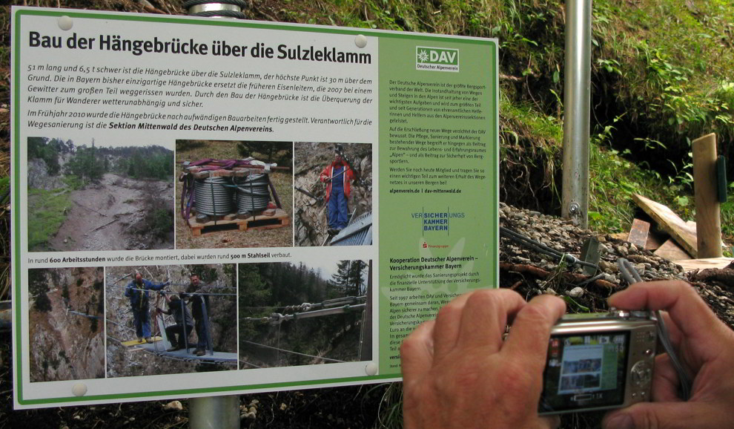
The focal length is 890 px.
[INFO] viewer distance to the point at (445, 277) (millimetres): 789
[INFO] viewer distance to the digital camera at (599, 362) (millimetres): 580
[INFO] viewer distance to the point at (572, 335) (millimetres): 571
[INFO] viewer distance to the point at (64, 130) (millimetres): 713
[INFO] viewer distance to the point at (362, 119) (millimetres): 769
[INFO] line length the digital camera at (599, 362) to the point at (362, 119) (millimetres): 302
